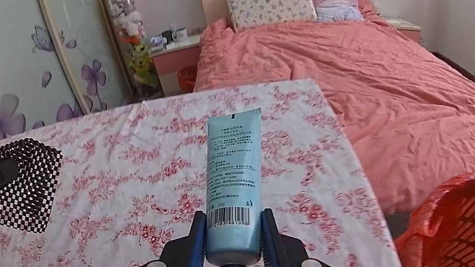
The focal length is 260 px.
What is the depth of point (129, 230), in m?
0.249
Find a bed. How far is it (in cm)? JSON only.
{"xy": [381, 79], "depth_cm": 95.5}
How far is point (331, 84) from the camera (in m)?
0.957
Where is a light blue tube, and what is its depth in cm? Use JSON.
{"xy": [233, 175], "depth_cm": 12.4}
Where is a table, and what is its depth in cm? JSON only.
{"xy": [135, 150], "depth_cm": 35.8}
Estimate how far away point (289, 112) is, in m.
0.369
